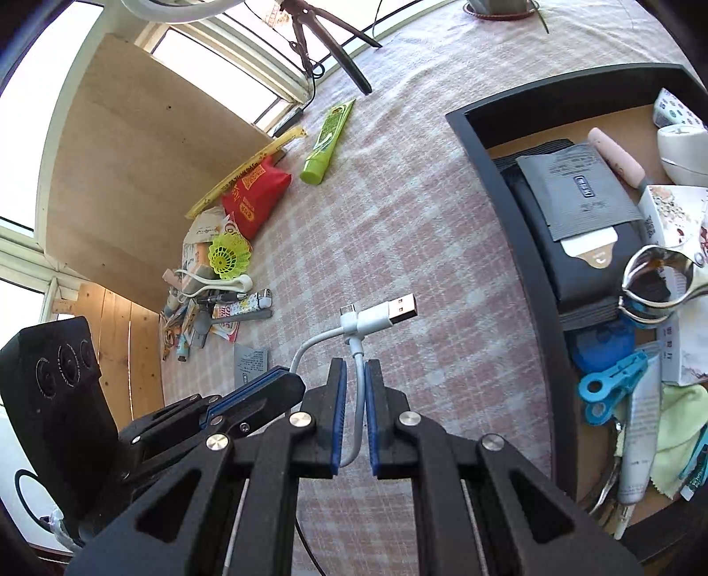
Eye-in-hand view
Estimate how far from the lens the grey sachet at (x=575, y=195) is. ~119 millimeters
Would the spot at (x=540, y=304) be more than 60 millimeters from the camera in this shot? yes
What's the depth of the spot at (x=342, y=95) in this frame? ~334 millimeters
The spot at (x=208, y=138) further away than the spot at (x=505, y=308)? yes
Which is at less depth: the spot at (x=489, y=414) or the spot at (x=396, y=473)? the spot at (x=396, y=473)
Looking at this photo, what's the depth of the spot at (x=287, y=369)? ~141 millimeters
